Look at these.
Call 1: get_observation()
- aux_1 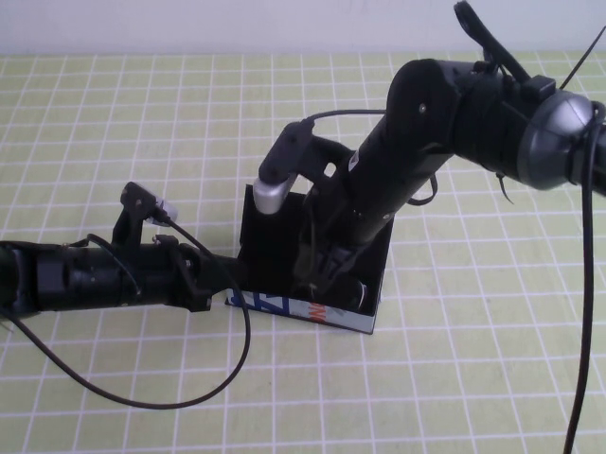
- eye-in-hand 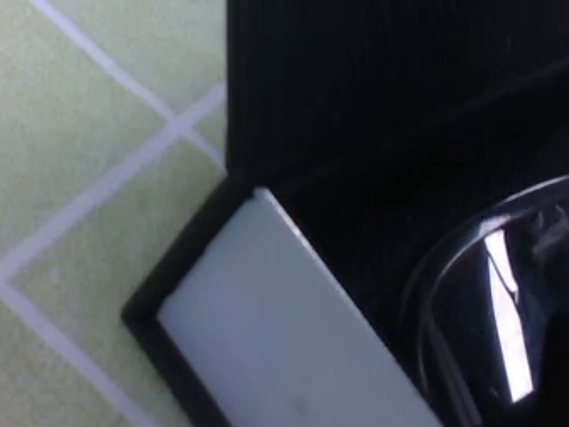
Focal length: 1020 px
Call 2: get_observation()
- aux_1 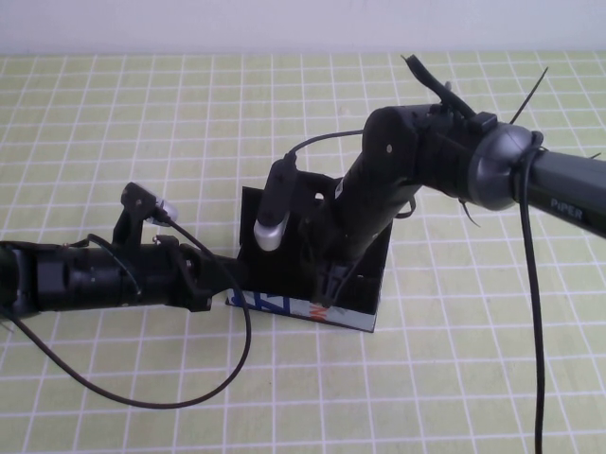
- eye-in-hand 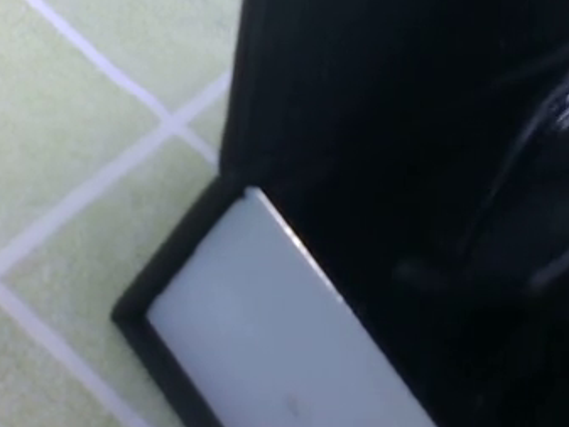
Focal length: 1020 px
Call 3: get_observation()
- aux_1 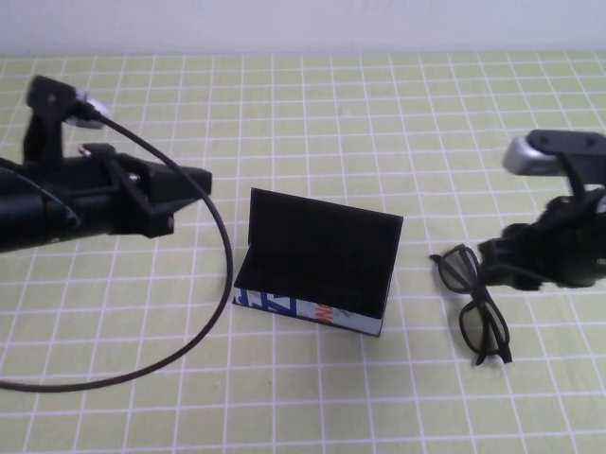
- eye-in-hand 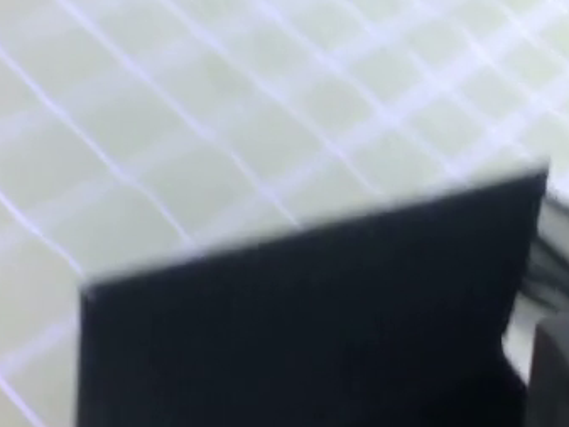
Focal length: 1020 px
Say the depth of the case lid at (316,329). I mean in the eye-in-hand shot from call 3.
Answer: ~29.2 cm
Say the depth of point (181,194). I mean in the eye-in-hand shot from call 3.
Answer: ~39.1 cm
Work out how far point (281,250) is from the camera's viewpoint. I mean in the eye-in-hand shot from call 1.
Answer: ~11.6 cm
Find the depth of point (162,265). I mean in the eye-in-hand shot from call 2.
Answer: ~13.6 cm
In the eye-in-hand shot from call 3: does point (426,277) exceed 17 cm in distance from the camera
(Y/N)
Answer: Y
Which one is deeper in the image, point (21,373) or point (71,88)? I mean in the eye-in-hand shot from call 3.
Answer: point (71,88)
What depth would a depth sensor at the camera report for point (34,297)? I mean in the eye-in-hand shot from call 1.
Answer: ~13.6 cm
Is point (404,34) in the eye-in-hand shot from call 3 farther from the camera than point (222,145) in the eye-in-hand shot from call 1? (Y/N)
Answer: Y
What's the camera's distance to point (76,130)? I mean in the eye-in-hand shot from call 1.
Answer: ~15.6 cm
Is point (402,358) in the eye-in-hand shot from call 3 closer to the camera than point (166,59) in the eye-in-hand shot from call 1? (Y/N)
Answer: N
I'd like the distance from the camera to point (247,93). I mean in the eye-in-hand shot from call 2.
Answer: ~12.3 cm
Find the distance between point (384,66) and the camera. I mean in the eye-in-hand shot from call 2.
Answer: ~14.4 cm
